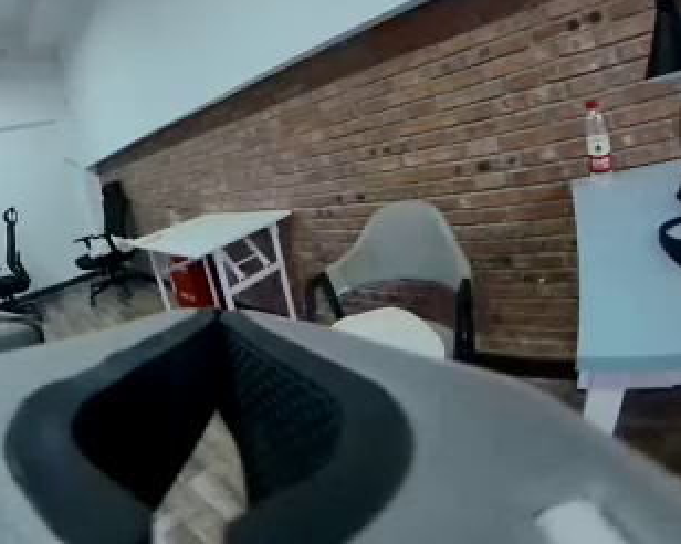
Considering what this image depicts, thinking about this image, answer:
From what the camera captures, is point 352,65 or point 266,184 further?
point 266,184

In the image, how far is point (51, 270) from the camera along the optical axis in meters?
2.943

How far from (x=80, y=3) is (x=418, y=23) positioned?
10.474ft

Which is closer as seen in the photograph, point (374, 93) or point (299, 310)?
point (374, 93)

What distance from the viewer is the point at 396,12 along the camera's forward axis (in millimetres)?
921

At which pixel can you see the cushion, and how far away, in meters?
(396, 332), 1.149 meters

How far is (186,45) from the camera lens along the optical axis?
1.380 meters

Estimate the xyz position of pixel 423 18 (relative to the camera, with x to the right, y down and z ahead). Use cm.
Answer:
(35.4, -82.3, 98.5)

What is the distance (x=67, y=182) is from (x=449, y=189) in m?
3.911

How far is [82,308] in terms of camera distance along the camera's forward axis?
264.6 centimetres

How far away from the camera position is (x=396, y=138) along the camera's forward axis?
1261 mm

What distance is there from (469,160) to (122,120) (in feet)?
8.097

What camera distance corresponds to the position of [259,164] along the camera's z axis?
1.683 metres

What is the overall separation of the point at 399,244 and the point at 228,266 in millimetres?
750

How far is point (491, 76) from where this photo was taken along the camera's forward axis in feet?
3.273

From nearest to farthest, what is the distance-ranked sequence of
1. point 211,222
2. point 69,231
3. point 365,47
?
point 365,47 → point 211,222 → point 69,231

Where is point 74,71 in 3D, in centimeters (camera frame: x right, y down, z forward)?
(-276.0, -198.9, 231.4)

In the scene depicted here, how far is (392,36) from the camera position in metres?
1.062
